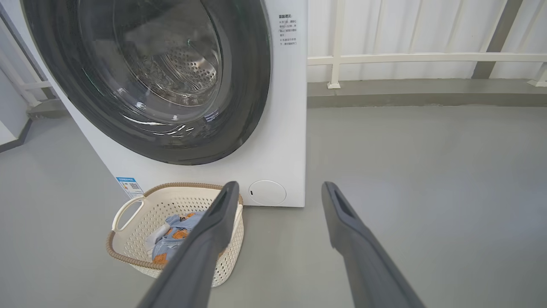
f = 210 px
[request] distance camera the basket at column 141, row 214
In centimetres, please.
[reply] Approximately 52.9 cm.
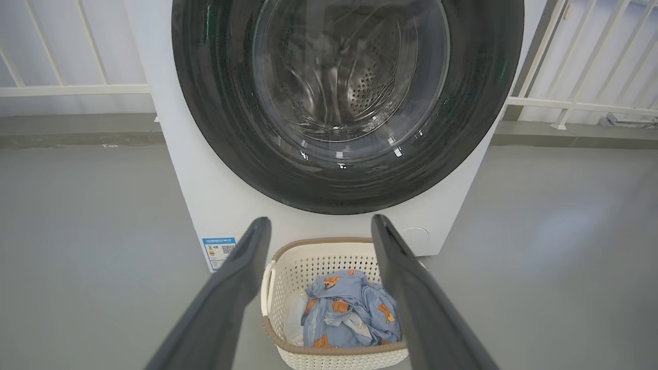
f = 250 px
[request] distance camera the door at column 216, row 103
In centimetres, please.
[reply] Approximately 35.9 cm.
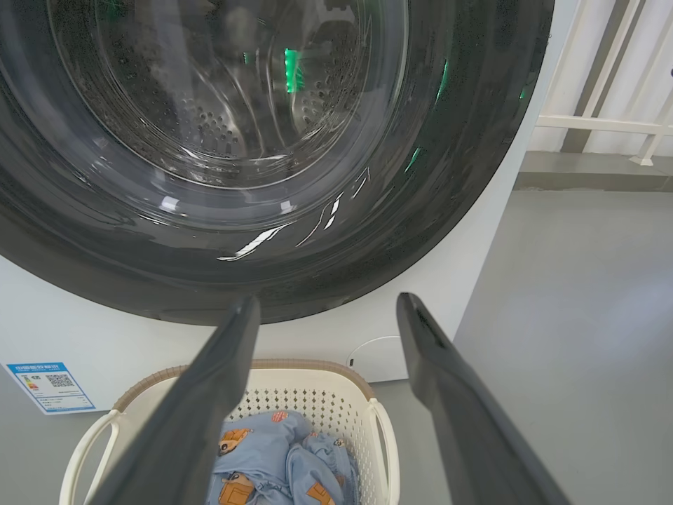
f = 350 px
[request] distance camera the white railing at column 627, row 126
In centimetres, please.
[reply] Approximately 127.6 cm.
